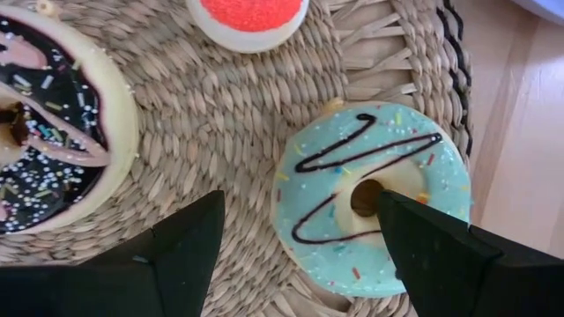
From where the picture was taken, the pale blue-green iced donut at column 370, row 200 is about 12.7 cm away.
In the photo, the pale blue-green iced donut at column 370, row 200 is found to the right of the gripper.
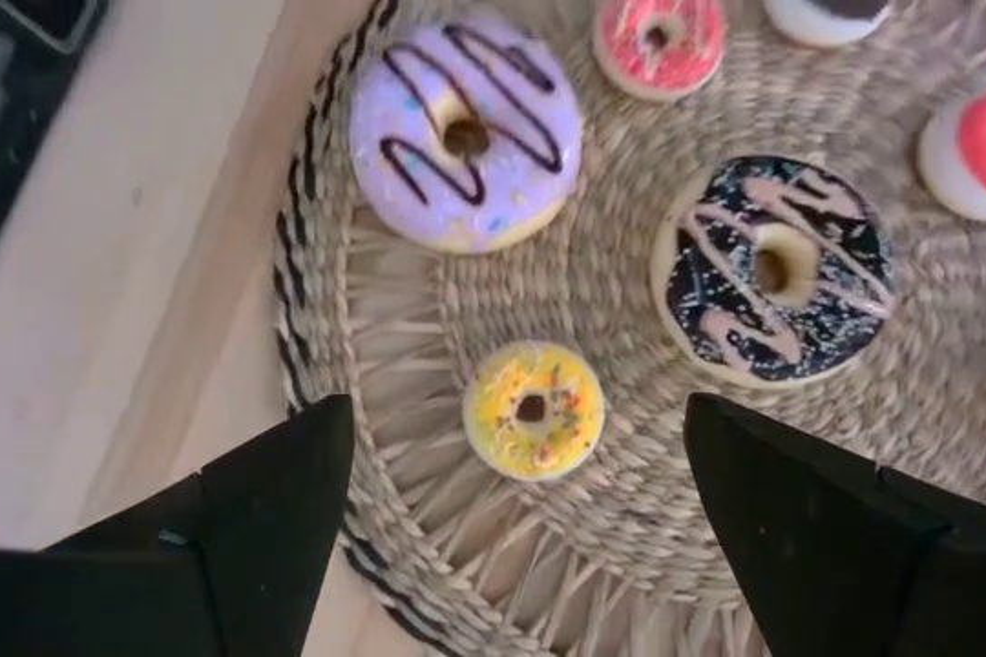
From where the picture was taken, the small yellow donut at column 532, row 411 is about 20.8 cm away.
